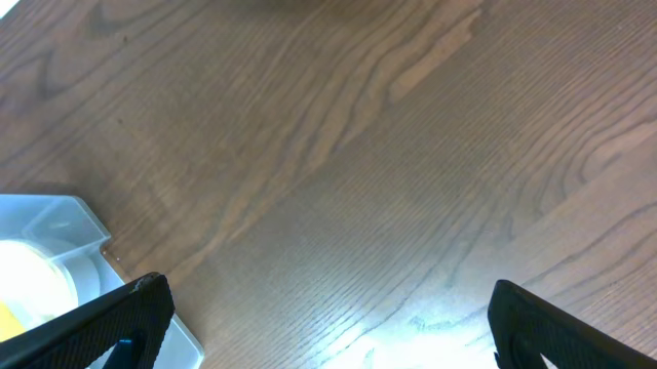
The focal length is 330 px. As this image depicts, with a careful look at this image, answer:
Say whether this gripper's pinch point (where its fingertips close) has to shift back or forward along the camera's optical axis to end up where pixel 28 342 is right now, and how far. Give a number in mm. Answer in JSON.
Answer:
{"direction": "back", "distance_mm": 32}

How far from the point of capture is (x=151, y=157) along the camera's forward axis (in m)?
0.353

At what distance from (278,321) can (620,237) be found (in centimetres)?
34.6

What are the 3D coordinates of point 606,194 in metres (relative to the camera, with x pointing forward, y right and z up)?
(0.315, 0.268, -0.011)

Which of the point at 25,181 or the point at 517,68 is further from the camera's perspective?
the point at 25,181

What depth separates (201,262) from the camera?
1.161 feet

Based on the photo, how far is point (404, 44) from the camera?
0.323 metres

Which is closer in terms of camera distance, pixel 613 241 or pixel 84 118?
pixel 613 241

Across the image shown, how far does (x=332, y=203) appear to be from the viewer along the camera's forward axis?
13.31 inches

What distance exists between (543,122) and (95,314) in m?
0.366

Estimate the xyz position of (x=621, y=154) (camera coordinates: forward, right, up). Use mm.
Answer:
(311, 280, 27)

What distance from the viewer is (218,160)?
0.346 meters

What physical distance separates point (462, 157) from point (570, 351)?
0.280 meters

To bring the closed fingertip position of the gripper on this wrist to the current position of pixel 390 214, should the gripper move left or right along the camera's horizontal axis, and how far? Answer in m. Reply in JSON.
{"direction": "right", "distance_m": 0.065}

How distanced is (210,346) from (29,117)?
0.321m

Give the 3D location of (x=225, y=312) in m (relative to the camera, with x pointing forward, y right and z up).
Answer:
(0.355, -0.107, -0.138)

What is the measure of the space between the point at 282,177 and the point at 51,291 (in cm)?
23.6

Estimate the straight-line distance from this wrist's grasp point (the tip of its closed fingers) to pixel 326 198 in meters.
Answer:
0.244

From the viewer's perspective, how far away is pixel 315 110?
0.334 metres

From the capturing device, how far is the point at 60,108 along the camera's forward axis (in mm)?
359

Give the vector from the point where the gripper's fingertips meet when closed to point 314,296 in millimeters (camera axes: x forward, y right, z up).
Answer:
(250, -11, -83)

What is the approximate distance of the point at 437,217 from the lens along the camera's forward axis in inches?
12.97

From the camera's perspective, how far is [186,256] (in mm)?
355

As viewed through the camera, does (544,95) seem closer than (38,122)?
Yes

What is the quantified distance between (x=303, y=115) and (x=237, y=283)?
0.189 meters
